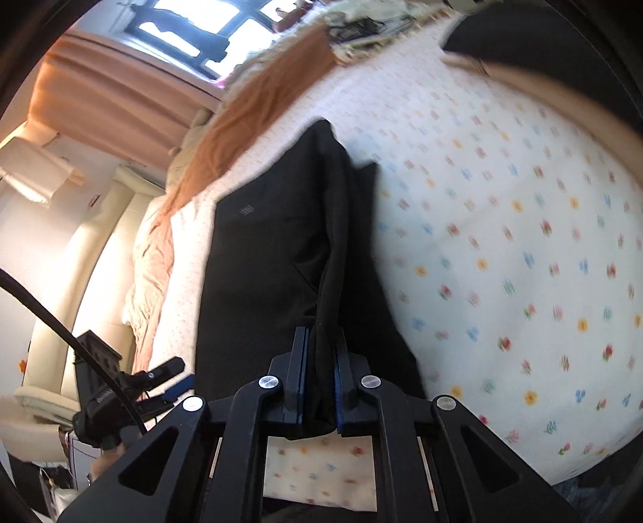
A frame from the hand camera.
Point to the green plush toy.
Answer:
I can't answer that: there isn't a green plush toy in the photo.
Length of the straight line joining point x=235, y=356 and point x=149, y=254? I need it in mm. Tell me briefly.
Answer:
Estimated: 1073 millimeters.
